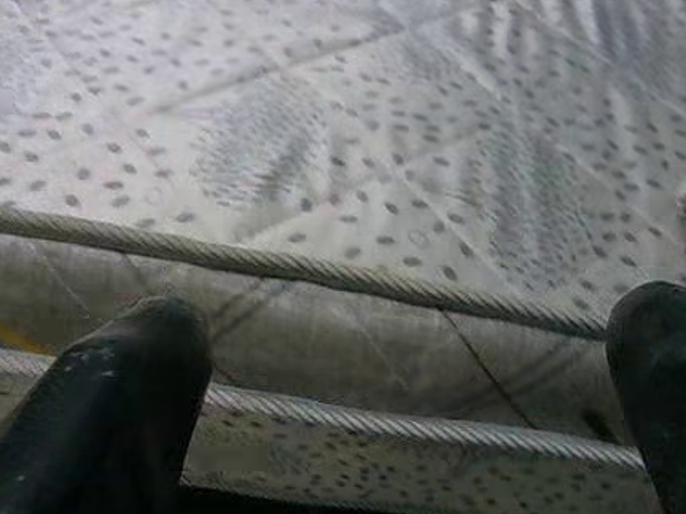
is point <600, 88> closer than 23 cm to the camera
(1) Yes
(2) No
2
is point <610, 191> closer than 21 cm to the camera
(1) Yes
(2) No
2
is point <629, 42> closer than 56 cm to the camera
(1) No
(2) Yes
2
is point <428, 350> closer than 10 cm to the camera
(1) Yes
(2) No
2
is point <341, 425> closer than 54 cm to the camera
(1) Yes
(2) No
1
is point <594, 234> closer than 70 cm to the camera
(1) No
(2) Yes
2
